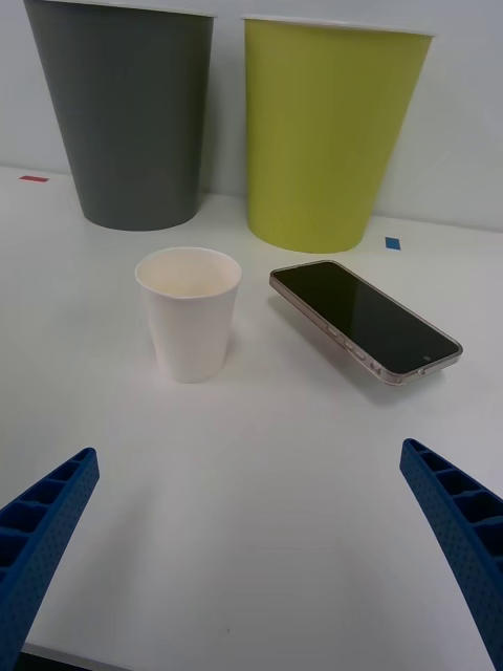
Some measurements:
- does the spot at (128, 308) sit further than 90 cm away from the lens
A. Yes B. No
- B
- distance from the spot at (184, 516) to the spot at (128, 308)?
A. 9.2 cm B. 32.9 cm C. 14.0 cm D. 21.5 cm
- D
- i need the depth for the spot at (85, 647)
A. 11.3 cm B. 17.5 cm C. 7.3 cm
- B
